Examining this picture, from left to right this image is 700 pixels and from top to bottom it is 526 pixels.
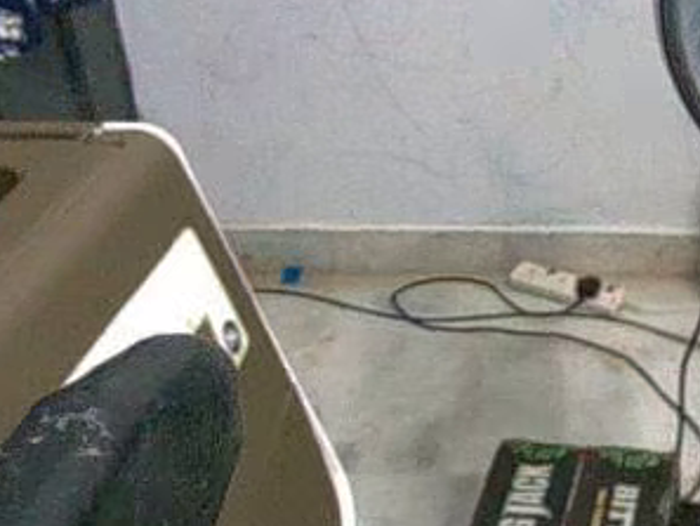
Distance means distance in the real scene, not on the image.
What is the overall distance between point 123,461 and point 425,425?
116.8 cm

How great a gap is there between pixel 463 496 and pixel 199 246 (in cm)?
84.0

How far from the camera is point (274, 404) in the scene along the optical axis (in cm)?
37.1

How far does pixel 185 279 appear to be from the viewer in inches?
12.96

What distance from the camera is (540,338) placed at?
4.417 ft

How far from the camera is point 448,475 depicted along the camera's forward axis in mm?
1141

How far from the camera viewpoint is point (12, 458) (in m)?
0.072

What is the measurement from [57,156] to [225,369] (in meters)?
0.248

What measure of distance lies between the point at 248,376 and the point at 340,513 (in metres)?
0.092

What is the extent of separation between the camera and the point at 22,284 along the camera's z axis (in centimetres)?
26.7

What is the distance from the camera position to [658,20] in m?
0.554

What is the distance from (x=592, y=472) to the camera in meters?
0.918

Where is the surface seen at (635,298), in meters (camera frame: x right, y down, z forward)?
(0.430, 0.054, 1.407)

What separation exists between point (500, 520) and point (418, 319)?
540 millimetres

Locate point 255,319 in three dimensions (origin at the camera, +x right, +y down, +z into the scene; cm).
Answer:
(-3.5, 2.2, 37.0)

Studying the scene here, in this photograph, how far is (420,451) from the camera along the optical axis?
1.181 meters

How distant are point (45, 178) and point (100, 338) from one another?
0.212 feet

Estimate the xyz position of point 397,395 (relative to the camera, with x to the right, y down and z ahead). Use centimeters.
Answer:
(6.4, 17.8, 127.7)
